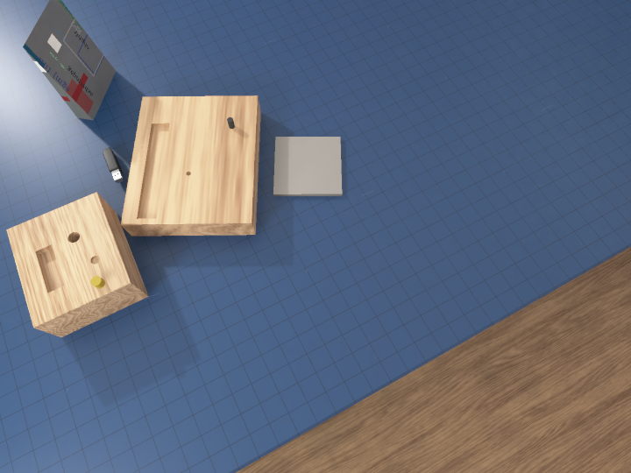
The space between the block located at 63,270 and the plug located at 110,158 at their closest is 3.3 centimeters.
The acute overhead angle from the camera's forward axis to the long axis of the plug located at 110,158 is 27°.
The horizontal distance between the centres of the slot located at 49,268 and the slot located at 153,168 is 13.4 centimeters.
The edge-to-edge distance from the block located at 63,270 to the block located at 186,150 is 0.6 centimeters.
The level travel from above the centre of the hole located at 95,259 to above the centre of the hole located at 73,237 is 3.2 centimeters.
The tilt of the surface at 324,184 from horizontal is 0°.
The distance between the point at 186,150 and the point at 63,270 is 16.5 centimeters.
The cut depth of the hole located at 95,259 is 0.3 centimeters.
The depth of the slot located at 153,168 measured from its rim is 0.6 centimeters.
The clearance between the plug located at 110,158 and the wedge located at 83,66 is 5.4 centimeters.
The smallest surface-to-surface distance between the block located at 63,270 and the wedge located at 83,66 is 12.7 centimeters.
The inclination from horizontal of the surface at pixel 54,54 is 80°.
